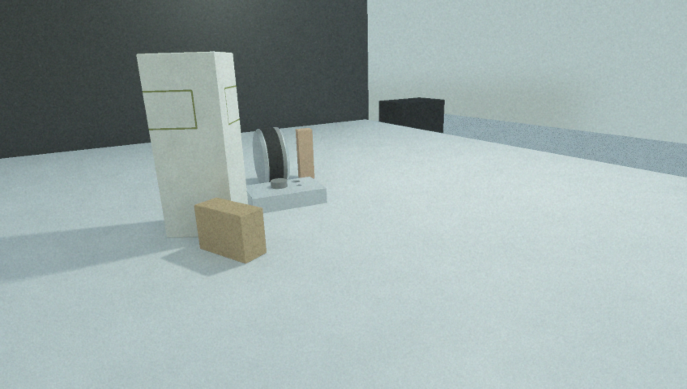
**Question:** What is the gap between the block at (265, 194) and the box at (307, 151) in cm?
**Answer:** 6 cm.

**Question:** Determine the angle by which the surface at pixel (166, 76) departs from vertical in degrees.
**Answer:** 0 deg.

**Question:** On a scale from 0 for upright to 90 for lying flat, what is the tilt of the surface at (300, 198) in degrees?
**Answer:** 0 deg.

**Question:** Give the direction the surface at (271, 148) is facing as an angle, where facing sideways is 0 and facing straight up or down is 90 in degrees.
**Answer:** 29 deg.

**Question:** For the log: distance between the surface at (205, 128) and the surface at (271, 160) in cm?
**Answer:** 16 cm.

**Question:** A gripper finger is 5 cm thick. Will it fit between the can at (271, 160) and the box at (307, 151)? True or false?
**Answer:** False.

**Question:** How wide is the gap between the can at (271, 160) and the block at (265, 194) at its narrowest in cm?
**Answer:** 1 cm.

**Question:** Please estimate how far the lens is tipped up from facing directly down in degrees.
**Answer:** 73 deg.

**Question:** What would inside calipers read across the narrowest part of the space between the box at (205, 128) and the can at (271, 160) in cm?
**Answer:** 8 cm.

